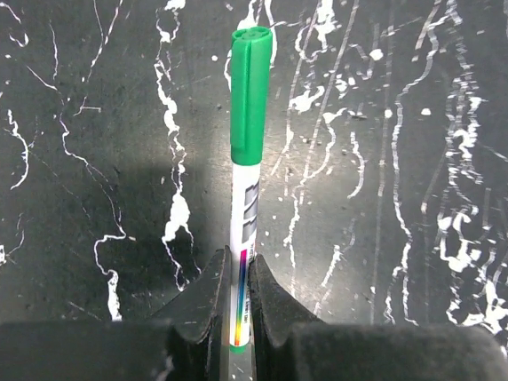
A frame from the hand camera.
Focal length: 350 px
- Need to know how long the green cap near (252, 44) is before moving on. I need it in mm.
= 41
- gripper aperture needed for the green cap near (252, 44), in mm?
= 11
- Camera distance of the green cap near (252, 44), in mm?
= 97
